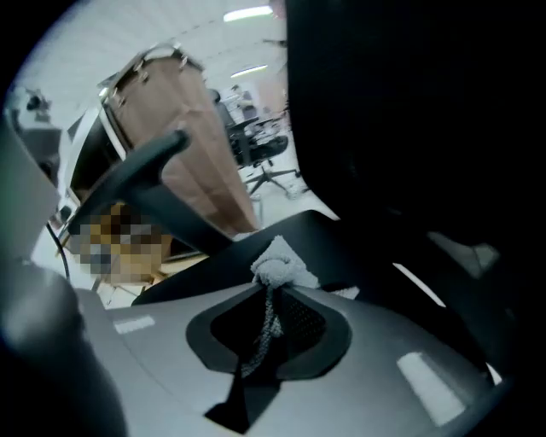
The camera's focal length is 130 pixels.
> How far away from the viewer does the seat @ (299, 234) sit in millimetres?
212 mm
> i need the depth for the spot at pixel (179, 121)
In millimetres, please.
322 mm
